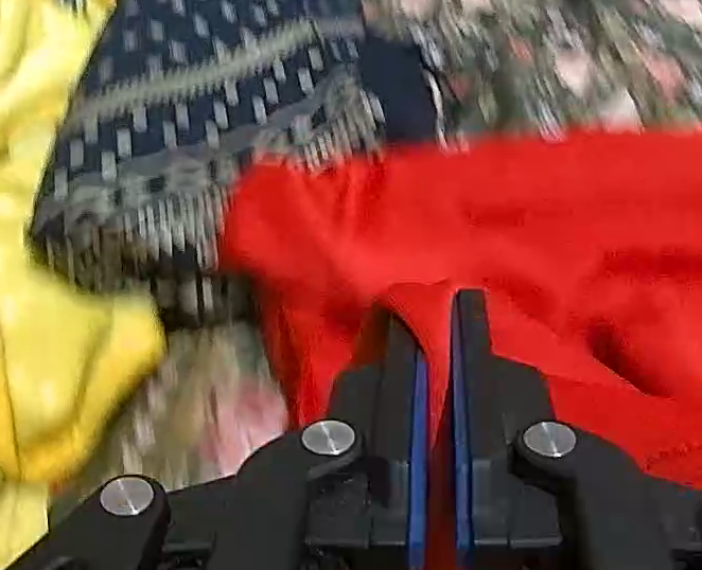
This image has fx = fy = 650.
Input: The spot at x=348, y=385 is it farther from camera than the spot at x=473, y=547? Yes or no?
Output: yes
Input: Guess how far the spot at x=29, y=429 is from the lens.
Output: 301 millimeters
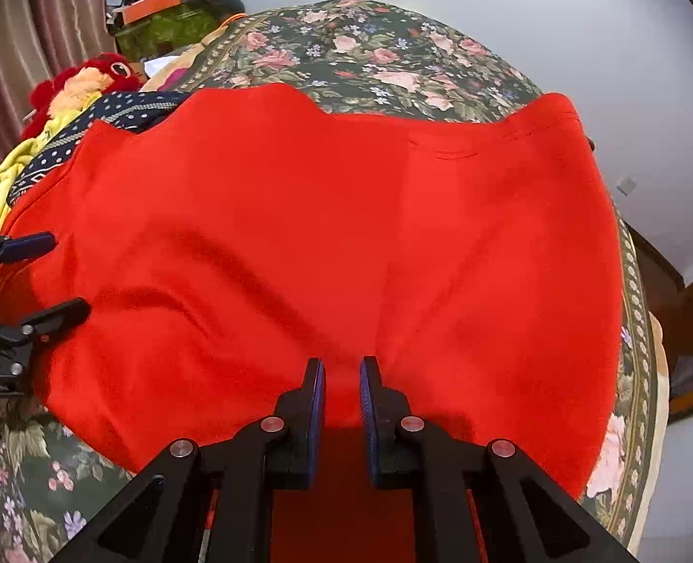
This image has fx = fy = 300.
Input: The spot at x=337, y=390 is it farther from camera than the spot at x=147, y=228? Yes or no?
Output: no
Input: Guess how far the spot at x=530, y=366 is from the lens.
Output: 109 millimeters
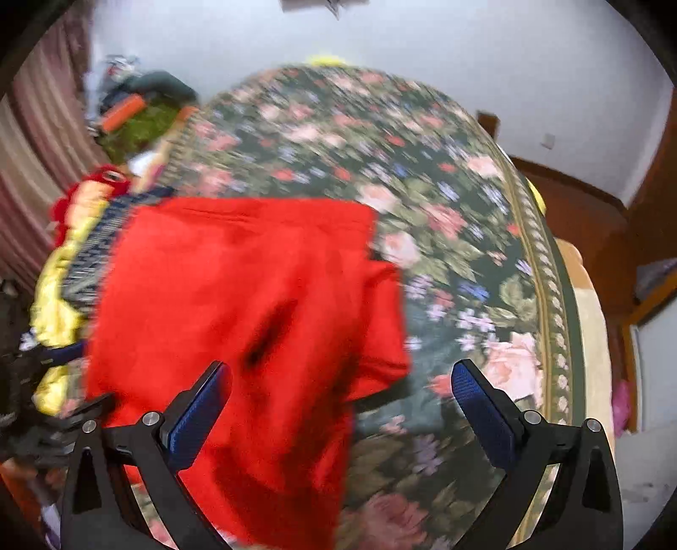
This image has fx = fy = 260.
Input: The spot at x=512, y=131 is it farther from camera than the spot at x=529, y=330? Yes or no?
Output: yes
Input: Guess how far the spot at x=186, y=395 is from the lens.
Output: 76 millimeters
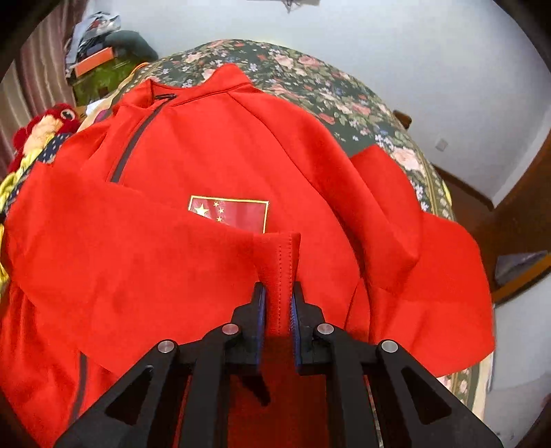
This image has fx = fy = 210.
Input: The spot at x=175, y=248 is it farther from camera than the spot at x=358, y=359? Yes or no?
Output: yes
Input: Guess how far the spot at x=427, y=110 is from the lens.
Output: 925 millimeters
